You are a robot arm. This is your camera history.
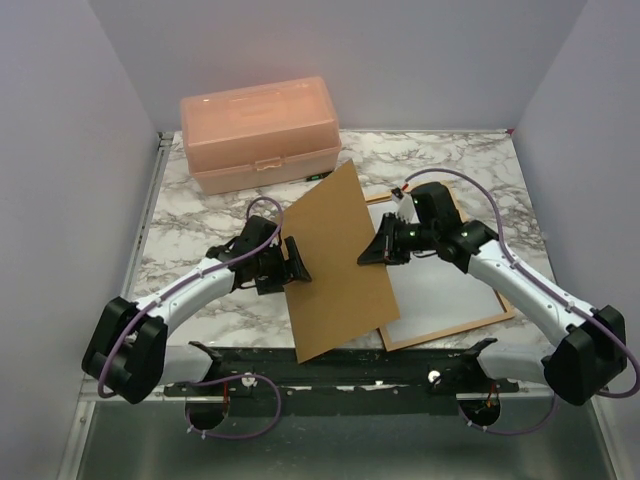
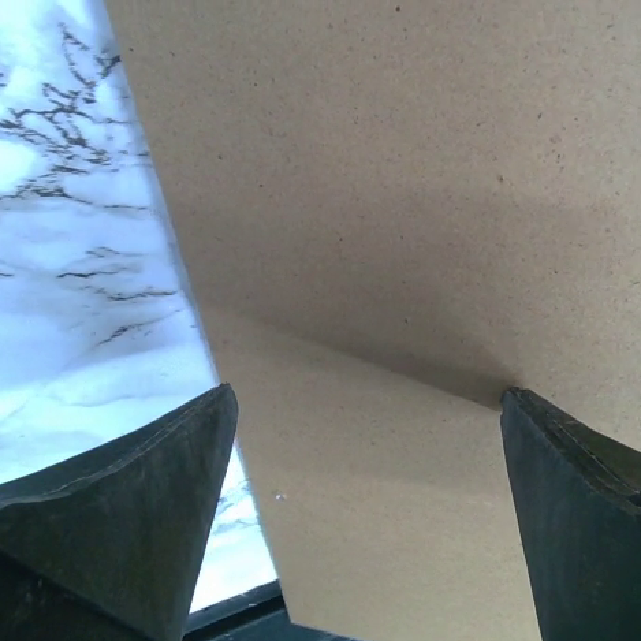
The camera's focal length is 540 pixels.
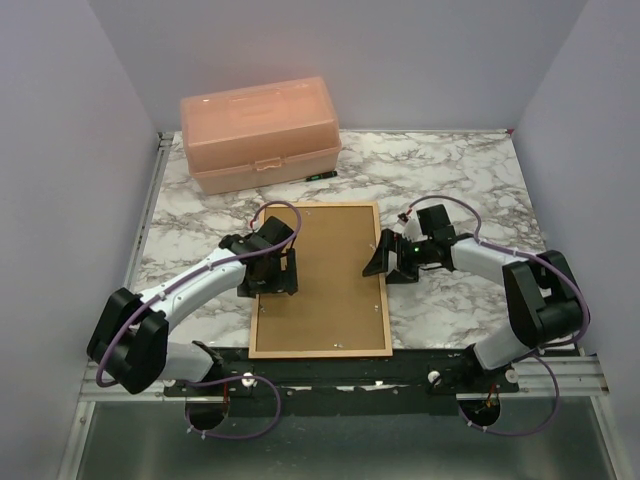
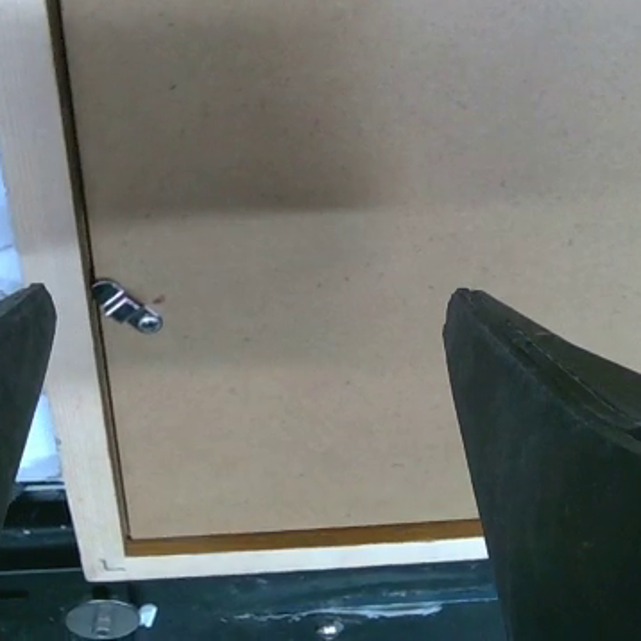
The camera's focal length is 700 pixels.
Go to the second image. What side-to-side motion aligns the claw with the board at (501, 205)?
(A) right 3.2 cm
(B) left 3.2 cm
(A)
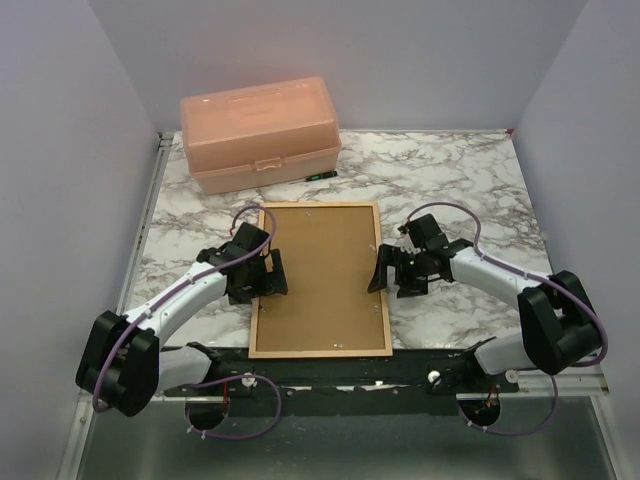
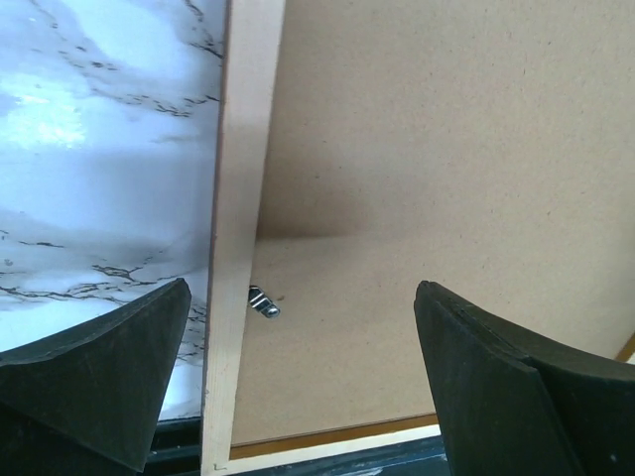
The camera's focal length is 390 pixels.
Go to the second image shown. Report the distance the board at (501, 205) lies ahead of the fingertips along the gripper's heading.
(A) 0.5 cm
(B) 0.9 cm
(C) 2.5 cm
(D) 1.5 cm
(C)
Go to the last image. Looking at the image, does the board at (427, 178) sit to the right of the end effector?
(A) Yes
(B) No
(A)
